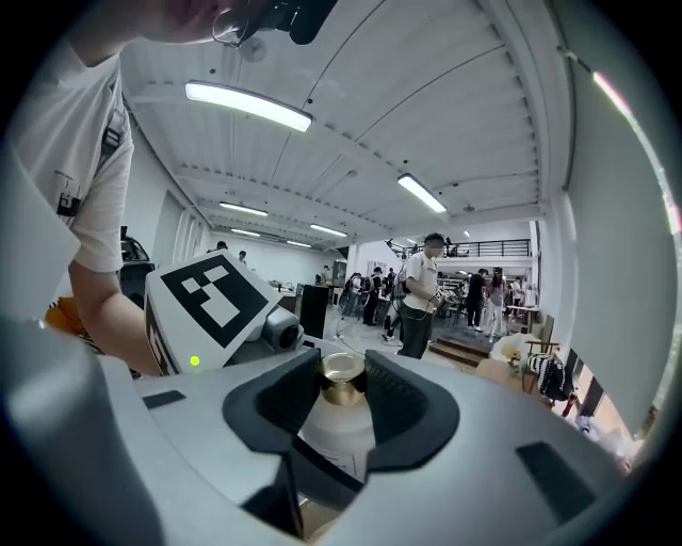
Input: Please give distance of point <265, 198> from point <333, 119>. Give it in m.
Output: Looks like 2.89 metres.
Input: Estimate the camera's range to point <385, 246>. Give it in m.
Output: Depth: 5.08 metres.
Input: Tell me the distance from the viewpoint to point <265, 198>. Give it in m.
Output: I'd estimate 3.63 metres.
